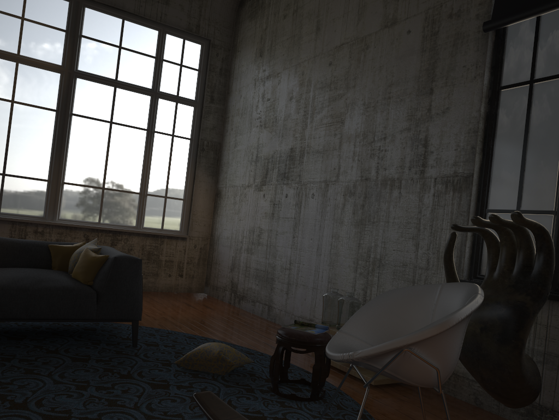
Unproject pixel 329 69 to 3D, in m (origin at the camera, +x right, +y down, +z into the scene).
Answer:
(0.62, -1.93, 5.99)

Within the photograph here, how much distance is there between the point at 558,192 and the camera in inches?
140

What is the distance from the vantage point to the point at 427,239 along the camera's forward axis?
4428 mm

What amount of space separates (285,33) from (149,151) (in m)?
2.83

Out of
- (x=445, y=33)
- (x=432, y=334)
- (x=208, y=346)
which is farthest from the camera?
(x=445, y=33)

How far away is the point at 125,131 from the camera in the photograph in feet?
25.2

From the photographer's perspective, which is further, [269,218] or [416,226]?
[269,218]

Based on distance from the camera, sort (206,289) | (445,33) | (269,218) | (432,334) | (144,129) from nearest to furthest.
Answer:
(432,334) < (445,33) < (269,218) < (144,129) < (206,289)

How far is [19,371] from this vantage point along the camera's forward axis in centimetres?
345

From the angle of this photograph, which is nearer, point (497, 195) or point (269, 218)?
point (497, 195)

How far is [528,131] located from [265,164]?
393 cm

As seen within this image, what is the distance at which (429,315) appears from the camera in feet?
9.53

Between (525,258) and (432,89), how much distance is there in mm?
2060

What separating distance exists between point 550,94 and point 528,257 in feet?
4.61

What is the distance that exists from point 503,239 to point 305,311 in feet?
9.81

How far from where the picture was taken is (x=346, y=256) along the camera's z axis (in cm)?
535

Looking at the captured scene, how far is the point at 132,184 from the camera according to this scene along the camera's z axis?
7.77 meters

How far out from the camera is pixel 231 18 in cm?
847

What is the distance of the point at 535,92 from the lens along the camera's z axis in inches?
150

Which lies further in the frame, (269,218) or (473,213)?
(269,218)

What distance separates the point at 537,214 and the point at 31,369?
3946 mm

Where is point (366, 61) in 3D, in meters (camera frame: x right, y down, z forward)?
(0.97, -1.83, 5.42)

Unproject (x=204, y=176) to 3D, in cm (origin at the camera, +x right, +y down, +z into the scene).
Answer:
(-129, -85, 834)
